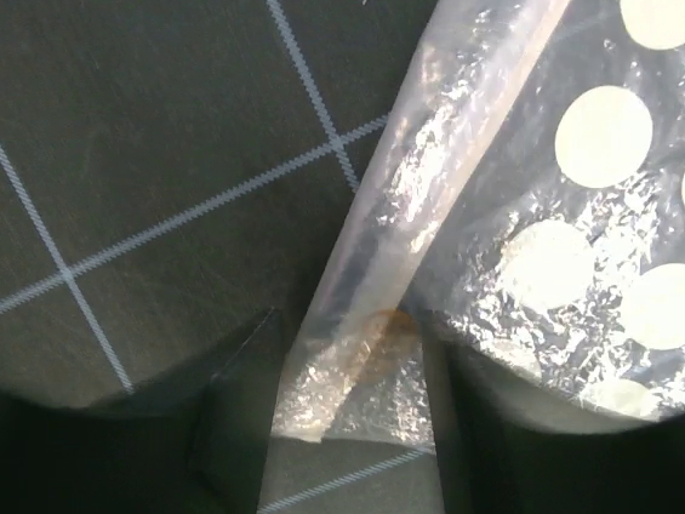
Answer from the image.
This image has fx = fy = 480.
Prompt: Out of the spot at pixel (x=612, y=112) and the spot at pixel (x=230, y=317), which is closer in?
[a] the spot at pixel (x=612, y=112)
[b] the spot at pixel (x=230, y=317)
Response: a

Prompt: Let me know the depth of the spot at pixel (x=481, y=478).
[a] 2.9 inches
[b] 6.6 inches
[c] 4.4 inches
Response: a

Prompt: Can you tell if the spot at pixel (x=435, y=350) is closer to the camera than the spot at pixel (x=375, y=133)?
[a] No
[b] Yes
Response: b

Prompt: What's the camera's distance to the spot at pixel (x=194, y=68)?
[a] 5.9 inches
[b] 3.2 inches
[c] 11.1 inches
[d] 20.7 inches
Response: a

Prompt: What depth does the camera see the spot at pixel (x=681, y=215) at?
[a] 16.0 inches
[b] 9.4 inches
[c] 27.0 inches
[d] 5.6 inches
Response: d

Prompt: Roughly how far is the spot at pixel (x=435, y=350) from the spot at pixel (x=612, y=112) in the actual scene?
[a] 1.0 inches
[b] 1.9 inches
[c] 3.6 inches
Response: c

